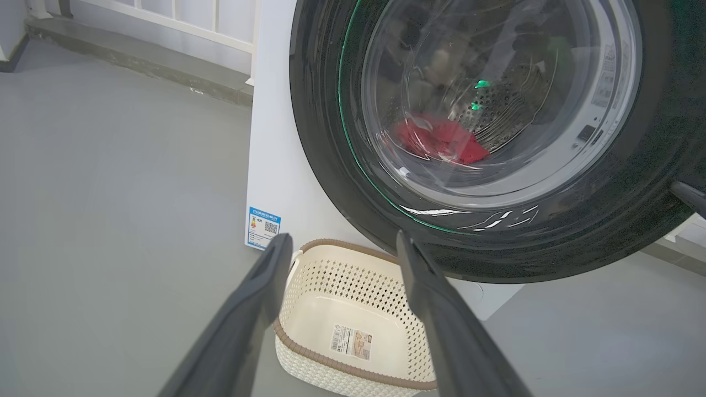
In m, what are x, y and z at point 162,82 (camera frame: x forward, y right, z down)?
(0.951, -0.694, -0.397)

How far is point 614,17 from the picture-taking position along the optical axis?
0.283m

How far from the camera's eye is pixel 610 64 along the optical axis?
0.311 m

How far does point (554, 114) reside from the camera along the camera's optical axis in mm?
363

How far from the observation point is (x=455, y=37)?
352mm

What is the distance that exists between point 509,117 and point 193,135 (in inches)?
32.42

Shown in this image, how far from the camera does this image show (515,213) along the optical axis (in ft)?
1.265

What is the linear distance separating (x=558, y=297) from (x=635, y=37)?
737 millimetres

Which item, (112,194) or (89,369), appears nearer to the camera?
(89,369)

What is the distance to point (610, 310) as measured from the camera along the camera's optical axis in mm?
778

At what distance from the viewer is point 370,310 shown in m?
0.543

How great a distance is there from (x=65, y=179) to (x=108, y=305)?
1.220ft

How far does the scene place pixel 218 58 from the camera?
100.0 cm

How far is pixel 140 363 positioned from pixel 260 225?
27.6cm

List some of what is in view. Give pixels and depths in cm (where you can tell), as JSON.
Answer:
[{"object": "perforated steel drum", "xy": [513, 104], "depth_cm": 38.6}, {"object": "clothes", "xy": [440, 141]}]

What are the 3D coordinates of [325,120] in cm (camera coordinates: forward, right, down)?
(37.5, -3.9, -10.0)

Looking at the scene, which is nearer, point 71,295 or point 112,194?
point 71,295
